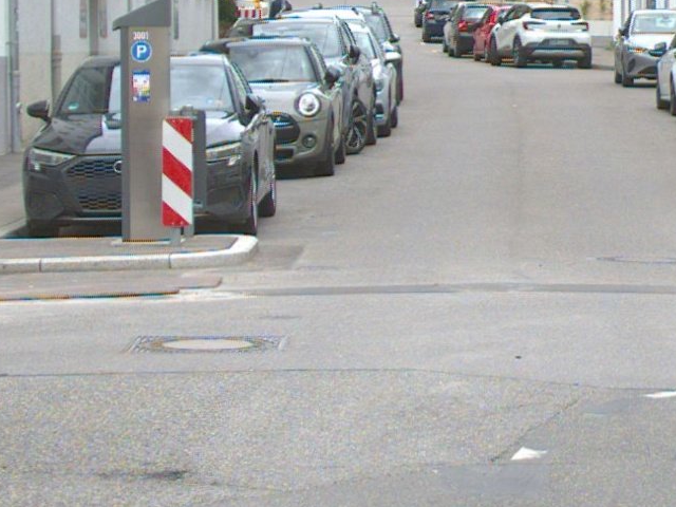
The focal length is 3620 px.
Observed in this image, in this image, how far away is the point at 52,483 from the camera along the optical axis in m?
13.5

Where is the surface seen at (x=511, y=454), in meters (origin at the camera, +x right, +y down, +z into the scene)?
(0.68, 0.78, 14.17)

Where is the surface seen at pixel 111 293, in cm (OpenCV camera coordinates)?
(-138, 24, 2216)

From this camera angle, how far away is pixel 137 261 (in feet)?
82.1

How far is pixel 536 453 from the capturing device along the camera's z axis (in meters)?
14.2

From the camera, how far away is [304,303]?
2135 centimetres

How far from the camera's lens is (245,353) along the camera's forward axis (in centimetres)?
1817

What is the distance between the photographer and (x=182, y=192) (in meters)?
25.4

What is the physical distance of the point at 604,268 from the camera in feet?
79.9

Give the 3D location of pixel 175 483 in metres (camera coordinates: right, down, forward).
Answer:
(-0.60, 0.85, 13.54)

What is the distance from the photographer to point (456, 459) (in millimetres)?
14039

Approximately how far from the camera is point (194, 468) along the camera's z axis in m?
13.8
